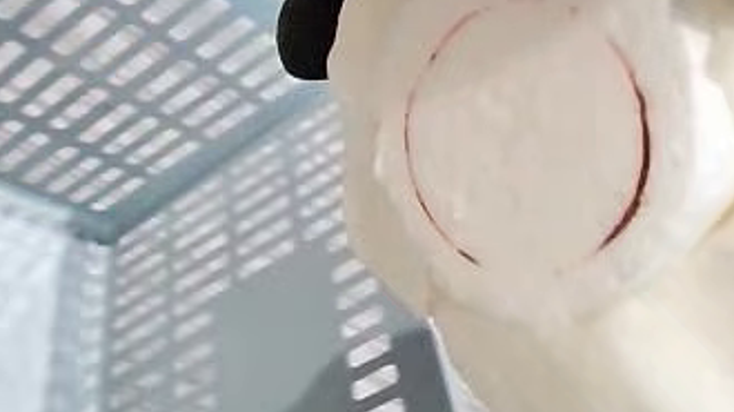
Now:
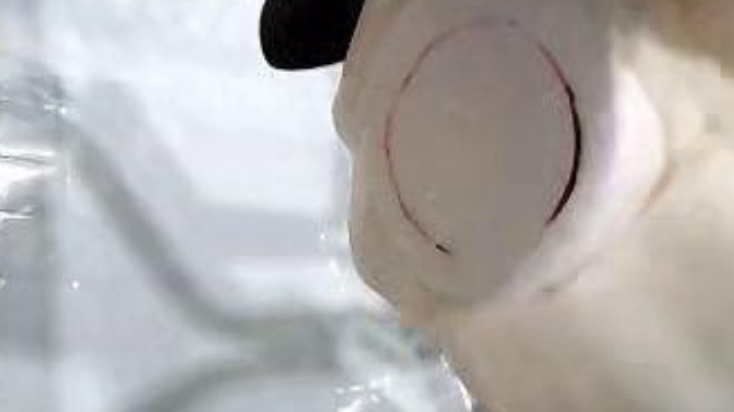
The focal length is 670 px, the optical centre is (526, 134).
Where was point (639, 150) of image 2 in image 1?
moved
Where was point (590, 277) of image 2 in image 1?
moved
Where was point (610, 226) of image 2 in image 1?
moved
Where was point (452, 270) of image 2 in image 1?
moved
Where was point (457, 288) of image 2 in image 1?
moved
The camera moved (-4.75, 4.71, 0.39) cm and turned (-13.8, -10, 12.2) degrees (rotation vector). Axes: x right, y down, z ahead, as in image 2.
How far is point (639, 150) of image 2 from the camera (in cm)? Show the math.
In image 1: it moved, so can't triangulate
Depth by eye ≈ 6.9 cm
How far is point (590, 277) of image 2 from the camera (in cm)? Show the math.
In image 1: it moved, so can't triangulate
Depth by eye ≈ 7.4 cm
